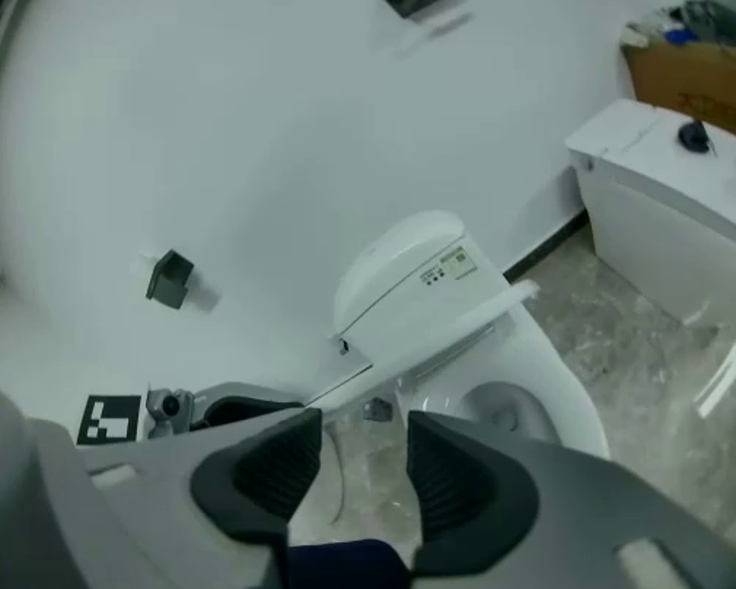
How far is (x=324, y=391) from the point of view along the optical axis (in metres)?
1.240

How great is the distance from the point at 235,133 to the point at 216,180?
147mm

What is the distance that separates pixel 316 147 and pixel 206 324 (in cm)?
83.7

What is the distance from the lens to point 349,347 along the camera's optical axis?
0.549 meters

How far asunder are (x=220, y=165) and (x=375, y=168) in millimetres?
450

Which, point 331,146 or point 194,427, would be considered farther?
point 331,146

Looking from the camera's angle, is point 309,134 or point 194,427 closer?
point 194,427

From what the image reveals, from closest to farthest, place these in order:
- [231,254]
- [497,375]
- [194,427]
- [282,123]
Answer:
1. [194,427]
2. [497,375]
3. [282,123]
4. [231,254]

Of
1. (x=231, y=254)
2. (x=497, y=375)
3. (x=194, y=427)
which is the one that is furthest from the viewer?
(x=231, y=254)

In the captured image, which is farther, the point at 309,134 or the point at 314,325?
the point at 314,325

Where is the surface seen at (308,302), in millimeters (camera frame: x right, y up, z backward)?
(-235, -31, -844)

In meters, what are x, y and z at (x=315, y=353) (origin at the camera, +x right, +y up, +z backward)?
(-0.255, -0.286, -1.028)

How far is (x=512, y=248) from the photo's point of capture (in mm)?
803

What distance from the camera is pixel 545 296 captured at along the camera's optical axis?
0.763m

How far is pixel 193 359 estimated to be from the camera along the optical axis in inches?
37.09

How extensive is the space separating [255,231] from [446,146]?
64.2 centimetres

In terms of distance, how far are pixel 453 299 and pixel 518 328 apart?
152mm

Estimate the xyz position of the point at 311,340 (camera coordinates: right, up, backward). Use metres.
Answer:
(-0.259, -0.209, -0.969)

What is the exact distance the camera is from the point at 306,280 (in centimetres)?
78.6

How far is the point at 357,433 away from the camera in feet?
3.418

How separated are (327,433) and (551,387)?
123.7cm

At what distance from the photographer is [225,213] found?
0.598m

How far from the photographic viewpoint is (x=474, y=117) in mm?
512
